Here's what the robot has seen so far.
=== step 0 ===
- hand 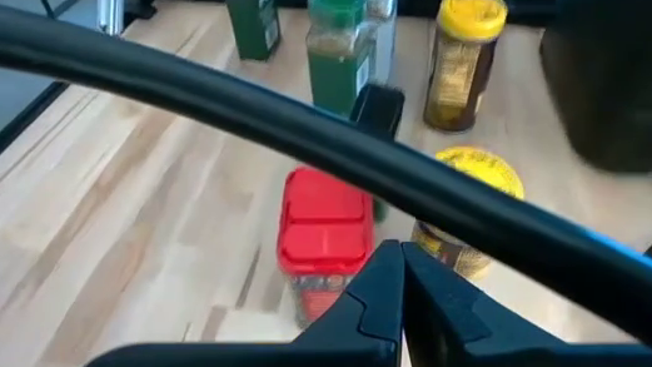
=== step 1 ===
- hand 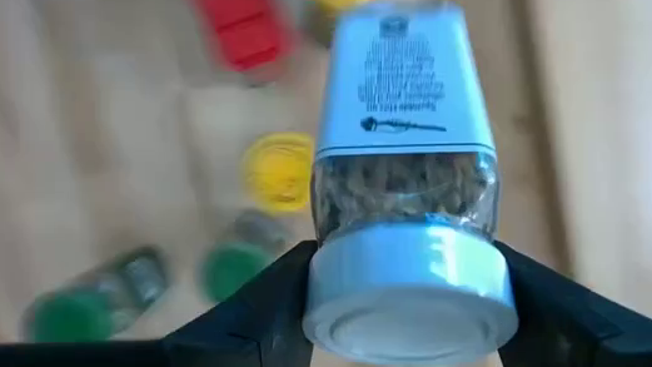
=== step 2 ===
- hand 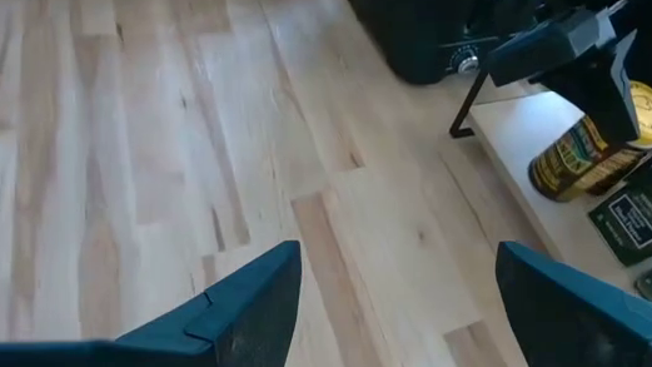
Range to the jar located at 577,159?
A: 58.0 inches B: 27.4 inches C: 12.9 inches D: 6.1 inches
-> C
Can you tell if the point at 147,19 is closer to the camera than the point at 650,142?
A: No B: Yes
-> A
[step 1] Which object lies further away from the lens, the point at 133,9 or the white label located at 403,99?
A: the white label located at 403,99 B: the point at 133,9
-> B
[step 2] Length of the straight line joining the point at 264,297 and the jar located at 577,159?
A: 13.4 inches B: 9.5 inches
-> A
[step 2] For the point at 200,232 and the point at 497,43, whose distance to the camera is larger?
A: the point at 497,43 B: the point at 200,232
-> A
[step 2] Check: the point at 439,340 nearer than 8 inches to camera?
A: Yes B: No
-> B
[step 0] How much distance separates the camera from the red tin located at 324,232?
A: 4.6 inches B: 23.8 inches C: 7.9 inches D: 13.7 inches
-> C
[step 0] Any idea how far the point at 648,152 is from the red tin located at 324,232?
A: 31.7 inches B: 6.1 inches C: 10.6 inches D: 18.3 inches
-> C
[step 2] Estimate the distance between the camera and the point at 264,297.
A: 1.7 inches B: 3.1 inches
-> B
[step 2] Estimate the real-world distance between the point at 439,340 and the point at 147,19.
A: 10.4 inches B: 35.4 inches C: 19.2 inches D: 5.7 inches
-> C
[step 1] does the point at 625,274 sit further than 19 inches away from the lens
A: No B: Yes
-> A
